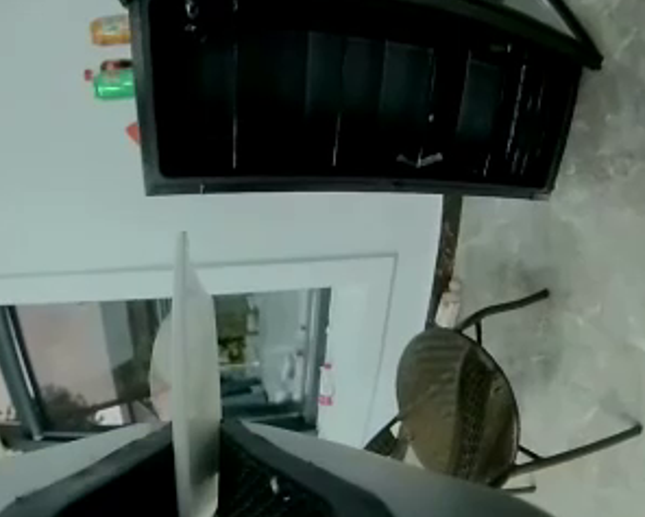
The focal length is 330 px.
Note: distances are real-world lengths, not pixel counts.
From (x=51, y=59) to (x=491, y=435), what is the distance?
130.5 centimetres

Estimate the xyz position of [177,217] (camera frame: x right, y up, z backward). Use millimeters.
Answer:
(-399, 120, -862)

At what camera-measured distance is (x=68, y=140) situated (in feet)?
2.215

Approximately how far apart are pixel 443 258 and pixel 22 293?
4.738 feet

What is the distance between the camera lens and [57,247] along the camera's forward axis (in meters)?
0.746

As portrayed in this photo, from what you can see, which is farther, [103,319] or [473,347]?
[103,319]

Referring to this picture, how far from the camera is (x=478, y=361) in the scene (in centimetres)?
65.4

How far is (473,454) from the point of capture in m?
0.545

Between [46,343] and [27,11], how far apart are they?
4.280ft

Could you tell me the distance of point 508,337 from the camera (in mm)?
1051

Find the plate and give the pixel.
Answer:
(192, 361)

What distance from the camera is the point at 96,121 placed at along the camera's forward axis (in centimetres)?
69.3

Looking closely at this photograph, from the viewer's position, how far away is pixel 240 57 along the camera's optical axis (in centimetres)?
68.2

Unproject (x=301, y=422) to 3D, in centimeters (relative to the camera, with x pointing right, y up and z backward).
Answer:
(-6.8, -82.1, -160.4)

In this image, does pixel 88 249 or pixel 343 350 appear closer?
pixel 88 249

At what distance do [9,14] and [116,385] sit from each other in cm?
151.2

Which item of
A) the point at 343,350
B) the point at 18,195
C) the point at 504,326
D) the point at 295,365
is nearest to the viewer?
the point at 18,195

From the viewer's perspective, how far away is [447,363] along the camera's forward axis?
0.743 m
